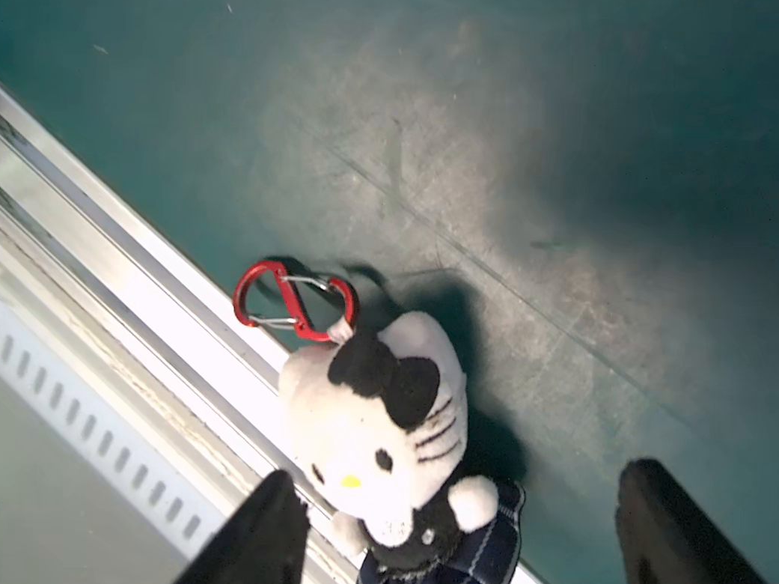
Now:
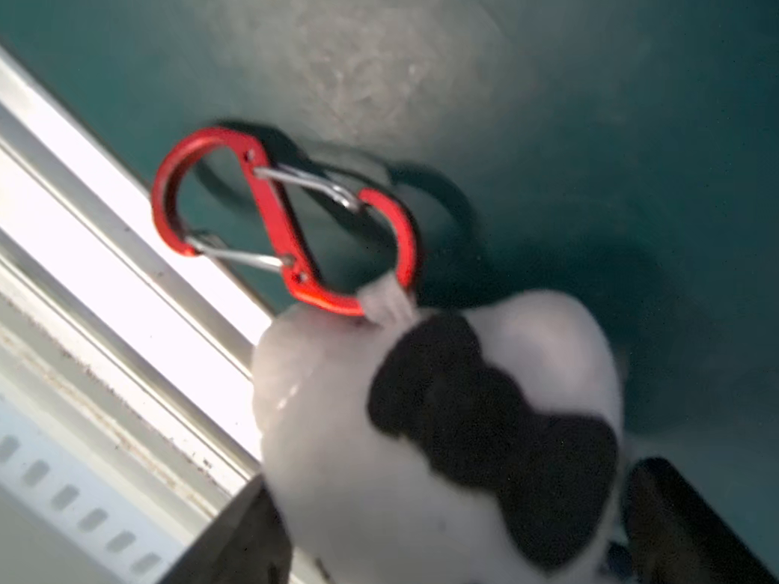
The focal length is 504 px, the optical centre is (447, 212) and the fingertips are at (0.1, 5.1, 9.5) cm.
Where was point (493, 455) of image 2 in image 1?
[376, 379]
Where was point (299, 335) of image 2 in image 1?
[301, 357]
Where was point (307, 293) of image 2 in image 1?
[306, 335]
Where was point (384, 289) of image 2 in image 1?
[340, 325]
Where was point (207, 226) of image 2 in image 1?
[260, 311]
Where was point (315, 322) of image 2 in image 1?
[309, 349]
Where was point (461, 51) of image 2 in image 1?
[369, 206]
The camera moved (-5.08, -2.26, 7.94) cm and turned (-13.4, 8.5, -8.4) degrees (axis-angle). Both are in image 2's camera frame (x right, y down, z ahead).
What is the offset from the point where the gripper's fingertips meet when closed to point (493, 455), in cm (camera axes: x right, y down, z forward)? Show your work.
In image 1: (376, 379)
Lens distortion: small
With the camera's turn undone = (376, 379) rotated by (13.4, -8.5, 8.4) degrees = (287, 242)
Parallax in y = 242 - 455 = -213 px
Pixels from centre = 242 - 212 = 30 px
Depth = (focal length × move down - pixels from centre × move ahead) / parallax = (504 × (-2.26) - 30 × 7.94) / (-213) = (-1139.04 - 238.2) / (-213) = -1377.24 / (-213) = 6.5 cm
Right of the camera ≈ 0.6 cm
Down from the camera ≈ 2.9 cm
From the fingertips = (right, down, depth) - fingertips = (0.6, 2.9, 6.5) - (0.1, 5.1, 9.5) = (0.5, -2.2, -3.0) cm
Would closing now pinch that exact spot? no
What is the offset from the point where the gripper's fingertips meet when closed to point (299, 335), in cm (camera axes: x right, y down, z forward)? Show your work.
In image 1: (301, 357)
Lens distortion: small, but non-square pixels can throw off triangulation
Estimated depth ≈ 7.9 cm
Right of the camera = (x - centre x) × depth / focal length = (299 - 447) × 7.9 / 504 = -2.3 cm
Down from the camera = (y - centre y) × depth / focal length = (335 - 212) × 7.9 / 504 = 1.9 cm
From the fingertips = (right, down, depth) - fingertips = (-2.3, 1.9, 7.9) - (0.1, 5.1, 9.5) = (-2.4, -3.2, -1.6) cm
Would closing now pinch that exact spot? no
